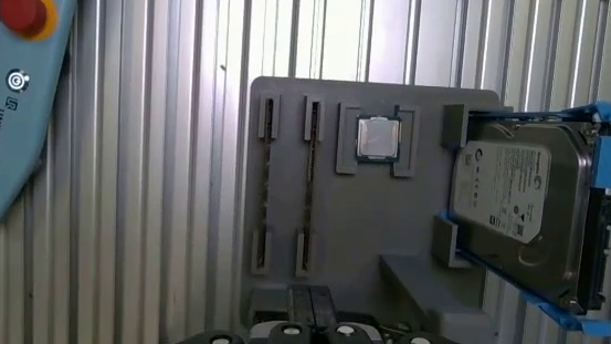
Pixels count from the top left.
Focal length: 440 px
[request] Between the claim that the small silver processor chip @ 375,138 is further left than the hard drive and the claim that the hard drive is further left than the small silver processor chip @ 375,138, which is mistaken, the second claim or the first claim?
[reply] The second claim
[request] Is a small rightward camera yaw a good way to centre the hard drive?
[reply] Yes
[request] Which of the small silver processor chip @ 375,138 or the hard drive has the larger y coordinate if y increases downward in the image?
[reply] The hard drive
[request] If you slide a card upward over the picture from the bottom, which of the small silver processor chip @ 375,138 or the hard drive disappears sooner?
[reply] The hard drive
